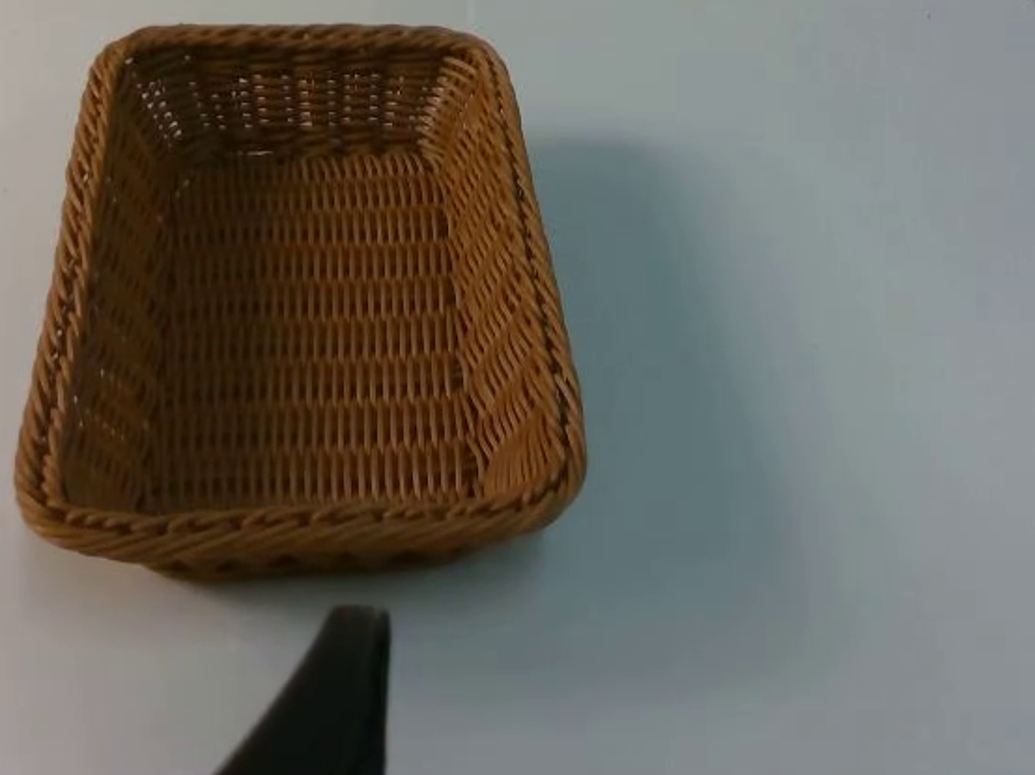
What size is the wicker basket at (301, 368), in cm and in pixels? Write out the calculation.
Physical span ≈ 19.2 cm
Opposite edges: (49, 301), (557, 301)
Apparent span = 557 − 49 = 508 px
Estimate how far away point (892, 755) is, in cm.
39.6
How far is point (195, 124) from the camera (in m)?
0.565
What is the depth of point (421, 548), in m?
0.394
